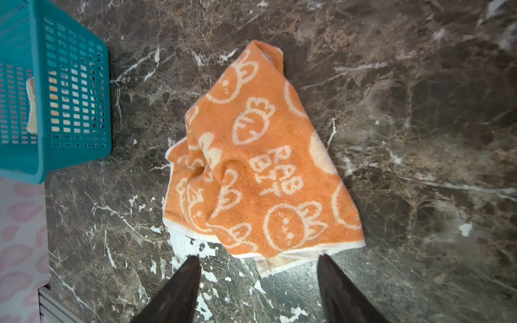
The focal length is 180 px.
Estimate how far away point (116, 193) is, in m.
0.35
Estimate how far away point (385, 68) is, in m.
0.17
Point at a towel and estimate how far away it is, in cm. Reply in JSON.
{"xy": [260, 162], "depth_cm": 19.4}
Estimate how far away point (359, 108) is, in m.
0.19
